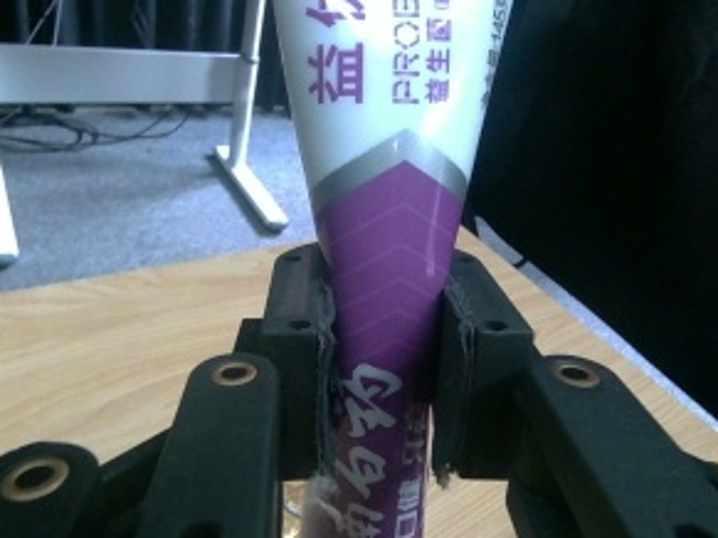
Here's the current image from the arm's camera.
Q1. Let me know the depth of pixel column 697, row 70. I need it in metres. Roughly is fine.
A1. 1.13 m

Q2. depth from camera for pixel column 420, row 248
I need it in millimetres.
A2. 86 mm

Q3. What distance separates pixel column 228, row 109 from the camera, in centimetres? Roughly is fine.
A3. 227 cm

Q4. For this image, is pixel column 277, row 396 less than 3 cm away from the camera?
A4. no

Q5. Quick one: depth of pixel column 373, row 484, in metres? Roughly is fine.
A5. 0.09 m

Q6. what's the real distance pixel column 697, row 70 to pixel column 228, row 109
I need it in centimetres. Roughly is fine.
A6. 172 cm

